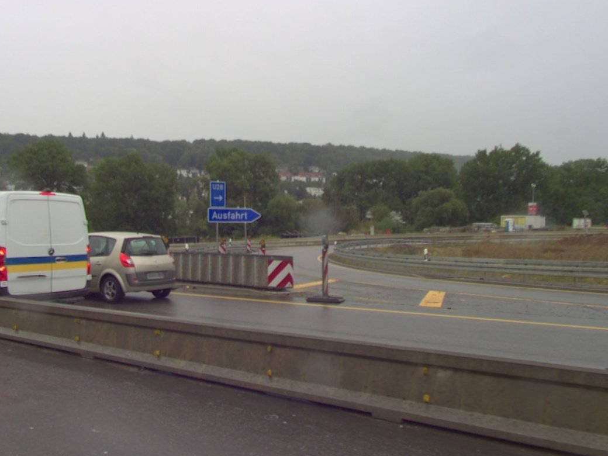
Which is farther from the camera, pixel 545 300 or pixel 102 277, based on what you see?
pixel 545 300

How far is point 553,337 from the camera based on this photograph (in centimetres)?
908

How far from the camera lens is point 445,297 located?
52.3ft

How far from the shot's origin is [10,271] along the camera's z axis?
8740mm

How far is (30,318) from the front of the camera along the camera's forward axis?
7.71 m

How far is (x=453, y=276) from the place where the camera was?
92.5 feet

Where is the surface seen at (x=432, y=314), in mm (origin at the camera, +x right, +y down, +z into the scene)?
(2370, 1605, 11593)

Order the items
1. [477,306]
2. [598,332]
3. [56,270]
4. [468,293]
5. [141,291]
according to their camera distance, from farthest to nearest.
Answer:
[468,293]
[477,306]
[141,291]
[598,332]
[56,270]

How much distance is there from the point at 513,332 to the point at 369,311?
118 inches

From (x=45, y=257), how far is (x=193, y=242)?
65.7 m

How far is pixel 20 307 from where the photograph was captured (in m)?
7.76

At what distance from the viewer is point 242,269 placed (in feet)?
52.4

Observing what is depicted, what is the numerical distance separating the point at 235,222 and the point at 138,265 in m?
8.75

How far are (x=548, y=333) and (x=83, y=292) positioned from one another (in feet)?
24.2

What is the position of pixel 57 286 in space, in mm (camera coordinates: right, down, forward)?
(-4026, 935, 9031)

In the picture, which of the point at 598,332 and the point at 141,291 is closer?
the point at 598,332

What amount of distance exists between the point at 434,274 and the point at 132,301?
2012 centimetres

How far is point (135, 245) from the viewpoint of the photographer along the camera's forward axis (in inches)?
491

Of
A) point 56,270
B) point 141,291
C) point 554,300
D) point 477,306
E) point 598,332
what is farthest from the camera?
point 554,300

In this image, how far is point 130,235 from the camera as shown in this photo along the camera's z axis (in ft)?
42.1

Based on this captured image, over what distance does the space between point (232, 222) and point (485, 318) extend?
1148cm

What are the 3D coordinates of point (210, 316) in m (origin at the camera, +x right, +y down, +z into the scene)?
(-1.77, 1.63, 10.89)

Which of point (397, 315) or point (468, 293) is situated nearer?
point (397, 315)
